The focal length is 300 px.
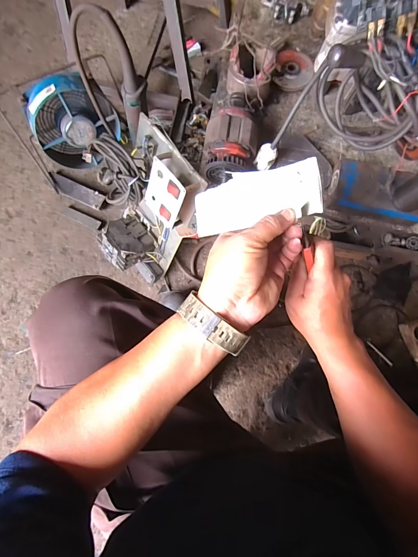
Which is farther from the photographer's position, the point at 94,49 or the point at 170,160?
the point at 94,49

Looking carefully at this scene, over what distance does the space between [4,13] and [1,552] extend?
54.23 inches

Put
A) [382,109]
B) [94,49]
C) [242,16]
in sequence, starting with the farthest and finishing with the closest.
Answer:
[94,49] → [242,16] → [382,109]

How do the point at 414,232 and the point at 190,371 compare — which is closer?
the point at 190,371

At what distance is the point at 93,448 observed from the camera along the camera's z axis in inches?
10.46

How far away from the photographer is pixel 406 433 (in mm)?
316

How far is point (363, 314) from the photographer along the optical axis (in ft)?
2.74

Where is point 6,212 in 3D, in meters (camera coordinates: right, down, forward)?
(-0.576, -0.189, 0.850)

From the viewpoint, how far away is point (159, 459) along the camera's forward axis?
1.219ft

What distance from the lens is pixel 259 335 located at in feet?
2.67

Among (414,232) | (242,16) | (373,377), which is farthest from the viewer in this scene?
(242,16)

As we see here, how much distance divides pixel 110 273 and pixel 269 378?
0.52 m

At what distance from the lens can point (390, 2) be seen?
376 millimetres

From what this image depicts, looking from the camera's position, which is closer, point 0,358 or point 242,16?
point 242,16

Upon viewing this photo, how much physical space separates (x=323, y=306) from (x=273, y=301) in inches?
3.13

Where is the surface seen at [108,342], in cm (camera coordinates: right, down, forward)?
(-11.2, 7.1, 33.2)

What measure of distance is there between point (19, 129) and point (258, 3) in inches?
29.05

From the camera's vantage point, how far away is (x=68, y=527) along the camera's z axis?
227mm

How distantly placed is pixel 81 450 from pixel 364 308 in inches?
31.27

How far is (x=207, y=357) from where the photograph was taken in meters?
0.28

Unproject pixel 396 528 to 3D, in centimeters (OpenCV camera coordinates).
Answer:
(19.5, 26.1, 31.2)

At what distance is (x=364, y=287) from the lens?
2.756 feet

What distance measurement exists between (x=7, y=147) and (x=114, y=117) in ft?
1.22
